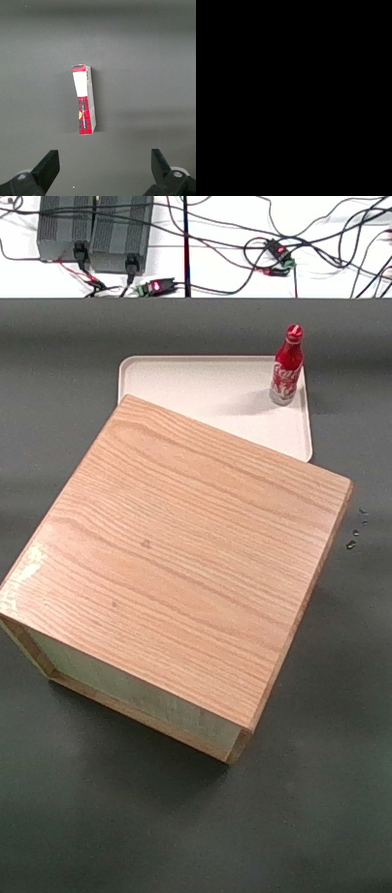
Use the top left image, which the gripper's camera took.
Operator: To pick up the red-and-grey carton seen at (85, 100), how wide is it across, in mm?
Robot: 48 millimeters or so.
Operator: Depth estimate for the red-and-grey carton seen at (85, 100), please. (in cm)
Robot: Looks like 48.0 centimeters.
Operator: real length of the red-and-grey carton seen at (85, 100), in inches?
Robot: 8.5 inches.
